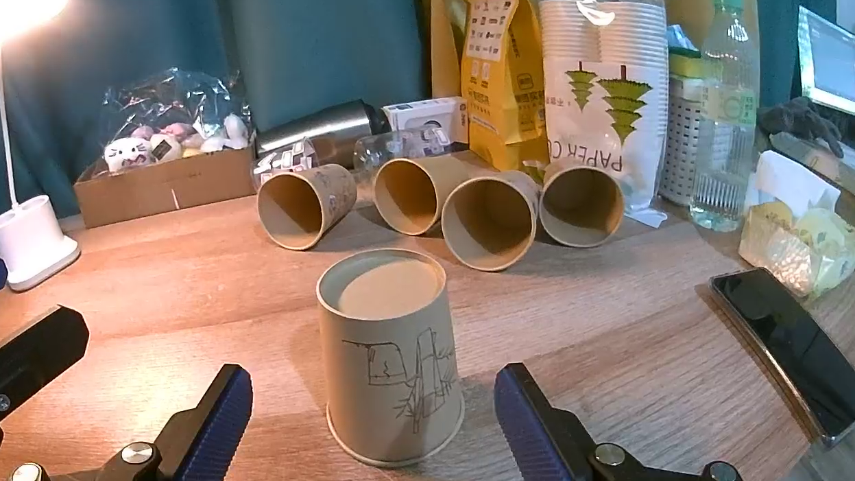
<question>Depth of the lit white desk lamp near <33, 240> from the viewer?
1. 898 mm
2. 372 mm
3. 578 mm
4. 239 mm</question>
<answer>2</answer>
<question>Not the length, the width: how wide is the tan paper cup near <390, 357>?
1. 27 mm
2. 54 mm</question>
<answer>2</answer>
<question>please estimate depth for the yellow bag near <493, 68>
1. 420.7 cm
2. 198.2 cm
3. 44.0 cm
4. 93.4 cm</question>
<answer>3</answer>
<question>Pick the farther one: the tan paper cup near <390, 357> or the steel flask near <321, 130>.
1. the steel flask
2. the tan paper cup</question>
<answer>1</answer>
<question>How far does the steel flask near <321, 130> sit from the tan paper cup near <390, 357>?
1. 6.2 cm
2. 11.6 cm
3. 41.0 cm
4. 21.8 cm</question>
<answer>3</answer>
